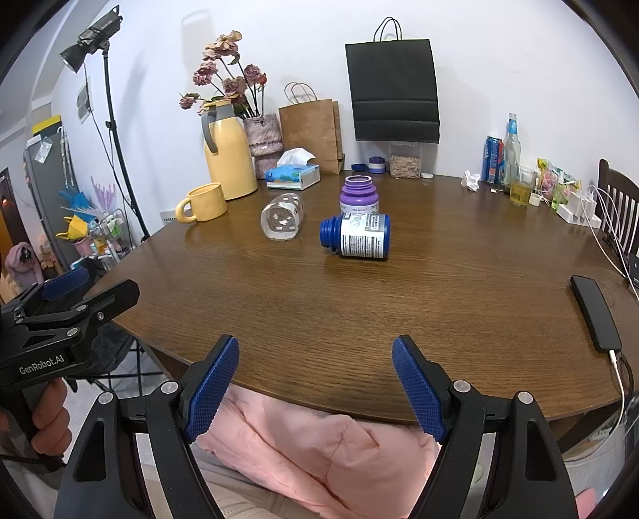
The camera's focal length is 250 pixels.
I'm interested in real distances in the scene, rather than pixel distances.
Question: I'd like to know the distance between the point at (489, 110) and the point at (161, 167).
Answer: Around 154.0 centimetres, point to point.

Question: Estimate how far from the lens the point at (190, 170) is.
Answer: About 105.0 centimetres from the camera.

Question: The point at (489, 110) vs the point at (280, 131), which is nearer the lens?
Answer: The point at (489, 110) is nearer the lens.

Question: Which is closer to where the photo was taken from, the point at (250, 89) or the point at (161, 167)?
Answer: The point at (250, 89) is closer.

